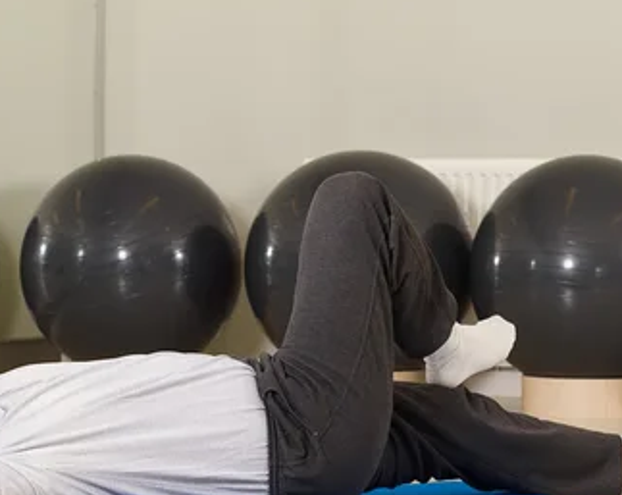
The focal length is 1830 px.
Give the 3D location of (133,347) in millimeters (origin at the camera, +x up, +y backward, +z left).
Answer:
(-329, -5982, 581)

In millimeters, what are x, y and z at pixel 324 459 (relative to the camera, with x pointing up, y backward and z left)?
(-397, -3434, -25)

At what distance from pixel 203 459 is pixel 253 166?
3.86 metres

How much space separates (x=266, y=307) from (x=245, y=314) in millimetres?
1137

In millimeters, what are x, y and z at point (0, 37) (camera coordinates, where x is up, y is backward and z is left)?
(797, -6888, 1177)

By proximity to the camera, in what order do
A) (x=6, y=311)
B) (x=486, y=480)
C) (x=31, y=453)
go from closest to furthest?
(x=31, y=453)
(x=486, y=480)
(x=6, y=311)

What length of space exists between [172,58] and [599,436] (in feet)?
12.6

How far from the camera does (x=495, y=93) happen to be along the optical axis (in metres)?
6.72

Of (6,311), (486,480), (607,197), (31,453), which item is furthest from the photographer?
(6,311)

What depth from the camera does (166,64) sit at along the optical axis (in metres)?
7.36

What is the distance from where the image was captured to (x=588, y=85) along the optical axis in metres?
6.56

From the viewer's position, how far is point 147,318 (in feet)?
19.5

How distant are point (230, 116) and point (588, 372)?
214 cm

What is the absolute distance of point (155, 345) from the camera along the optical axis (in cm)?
600

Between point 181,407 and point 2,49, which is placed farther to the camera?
point 2,49

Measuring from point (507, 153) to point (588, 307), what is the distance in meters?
1.24

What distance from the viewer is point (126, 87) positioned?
24.4ft

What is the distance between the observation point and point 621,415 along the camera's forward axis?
575cm

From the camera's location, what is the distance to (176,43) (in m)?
7.34

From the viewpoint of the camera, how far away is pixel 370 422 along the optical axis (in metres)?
3.45

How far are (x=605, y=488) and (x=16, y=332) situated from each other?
11.4 ft

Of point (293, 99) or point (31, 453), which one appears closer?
point (31, 453)

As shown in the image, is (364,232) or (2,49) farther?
(2,49)
